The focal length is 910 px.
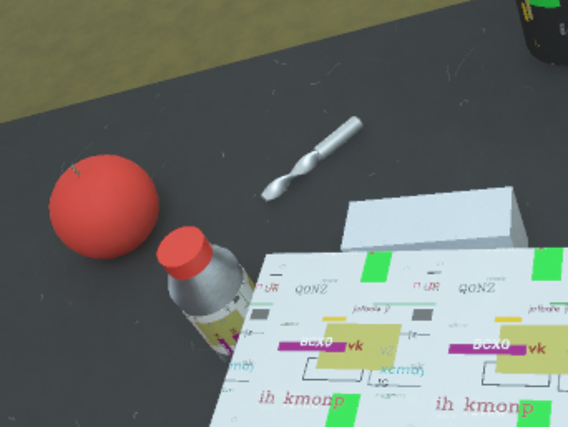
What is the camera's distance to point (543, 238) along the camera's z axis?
580 millimetres

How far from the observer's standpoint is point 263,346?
51.8 centimetres

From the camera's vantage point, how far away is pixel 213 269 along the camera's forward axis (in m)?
0.556

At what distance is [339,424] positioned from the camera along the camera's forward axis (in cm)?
46.7

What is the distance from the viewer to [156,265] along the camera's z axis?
0.700 meters

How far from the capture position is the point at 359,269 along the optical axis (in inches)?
20.70

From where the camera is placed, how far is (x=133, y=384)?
635 mm

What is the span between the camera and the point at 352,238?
56.7 cm

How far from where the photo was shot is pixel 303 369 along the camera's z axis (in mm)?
497
